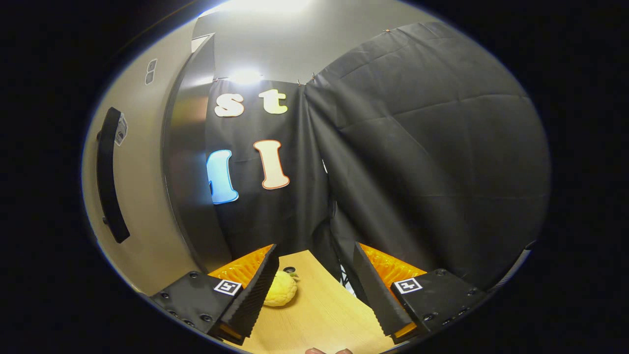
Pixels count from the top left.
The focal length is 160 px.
Depth estimate for pixel <339, 295>, please.
Answer: Seen from the camera, pixel <339, 295> lies at a depth of 39.6 centimeters.
whether pixel <275, 179> is farther from the viewer than pixel <187, 183>
True or false?
Answer: true
What depth does the camera see pixel <412, 142> at?
Answer: From the viewpoint of this photo, pixel <412, 142> is 48.4 centimeters away.
Quick one: depth of pixel <241, 279>?
Answer: Relative to the camera, pixel <241, 279> sits at a depth of 7.6 centimeters.
What is the distance between the camera and pixel <210, 194>?
Answer: The camera depth at pixel <210, 194> is 46.8 centimeters.
Say how far pixel <339, 295> is from pixel <241, 279>.
Answer: The distance from pixel <339, 295> to pixel <241, 279> is 51.0 centimeters.
